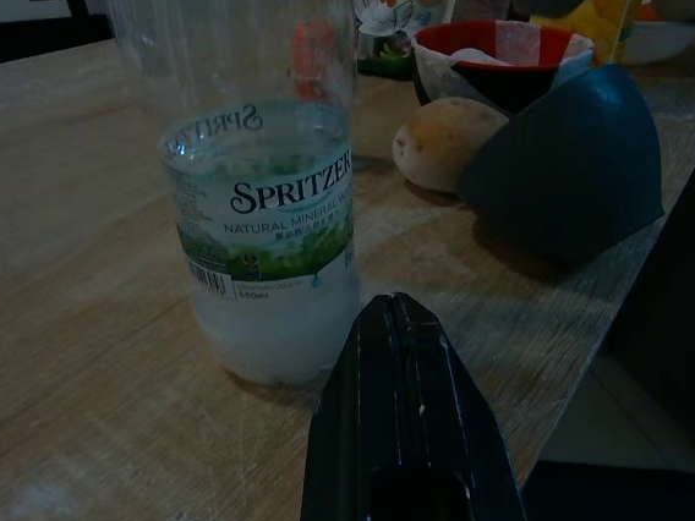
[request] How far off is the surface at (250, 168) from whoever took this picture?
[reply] 5.4 inches
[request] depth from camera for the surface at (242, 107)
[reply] 5.2 inches
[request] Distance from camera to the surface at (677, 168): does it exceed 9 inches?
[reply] yes
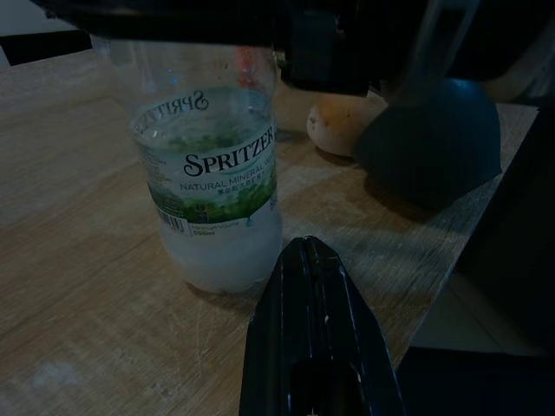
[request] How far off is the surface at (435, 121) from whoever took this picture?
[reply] 8.1 inches
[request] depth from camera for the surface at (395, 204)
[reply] 9.9 inches
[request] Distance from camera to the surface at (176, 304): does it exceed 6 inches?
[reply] yes
